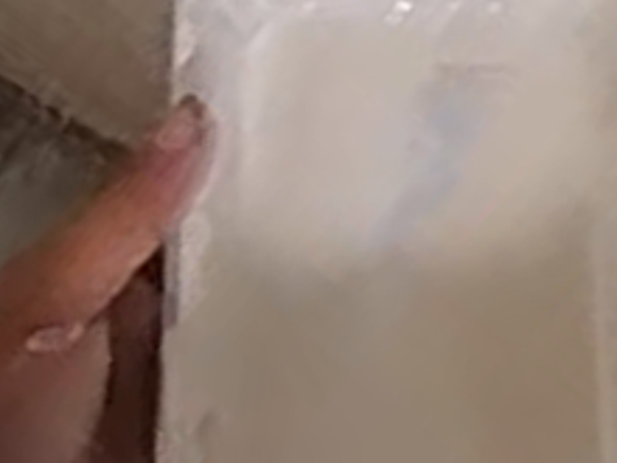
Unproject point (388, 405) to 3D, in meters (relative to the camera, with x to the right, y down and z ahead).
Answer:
(0.020, 0.043, 0.522)

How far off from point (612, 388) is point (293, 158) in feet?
0.321

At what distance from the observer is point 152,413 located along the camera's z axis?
1.630 feet

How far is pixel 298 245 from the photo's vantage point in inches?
20.88

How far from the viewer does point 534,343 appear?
1.695 feet

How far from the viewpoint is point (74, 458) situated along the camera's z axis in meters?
0.481

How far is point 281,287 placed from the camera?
0.529m

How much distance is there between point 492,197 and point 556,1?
5.2 centimetres

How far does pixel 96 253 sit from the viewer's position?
482 mm

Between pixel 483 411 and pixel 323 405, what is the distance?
39mm

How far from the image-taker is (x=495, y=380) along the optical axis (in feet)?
1.698

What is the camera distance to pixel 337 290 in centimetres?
52.9

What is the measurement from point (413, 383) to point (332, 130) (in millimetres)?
67

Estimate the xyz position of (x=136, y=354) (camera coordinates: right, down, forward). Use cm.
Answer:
(-4.0, 2.9, 49.4)

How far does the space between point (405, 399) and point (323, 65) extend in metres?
0.086

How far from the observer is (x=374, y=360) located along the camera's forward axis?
52.5cm

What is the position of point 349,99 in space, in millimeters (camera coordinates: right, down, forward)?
(10, -33, 535)
